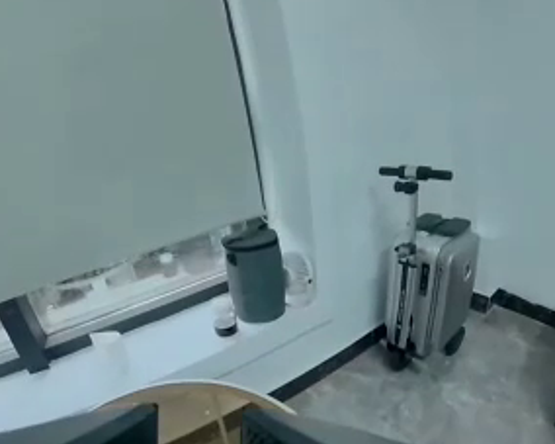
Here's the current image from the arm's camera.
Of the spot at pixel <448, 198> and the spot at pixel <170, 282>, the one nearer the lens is the spot at pixel <170, 282>.
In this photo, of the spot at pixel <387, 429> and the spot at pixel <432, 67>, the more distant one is the spot at pixel <432, 67>.
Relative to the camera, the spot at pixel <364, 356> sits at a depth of 1217 mm.
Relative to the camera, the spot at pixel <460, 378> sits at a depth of 1043 mm.
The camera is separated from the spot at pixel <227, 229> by 1097 mm.
